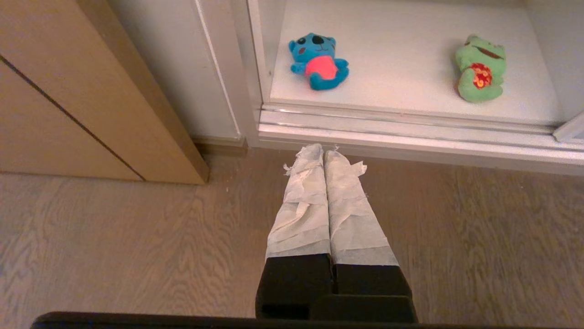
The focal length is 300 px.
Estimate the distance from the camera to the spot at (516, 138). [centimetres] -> 75.9
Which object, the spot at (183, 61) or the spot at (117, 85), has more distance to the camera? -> spot at (183, 61)
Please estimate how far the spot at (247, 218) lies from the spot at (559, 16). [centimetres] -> 101.5
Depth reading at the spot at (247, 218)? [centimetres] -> 74.8
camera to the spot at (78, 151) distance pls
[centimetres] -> 63.4
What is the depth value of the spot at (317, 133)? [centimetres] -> 77.2
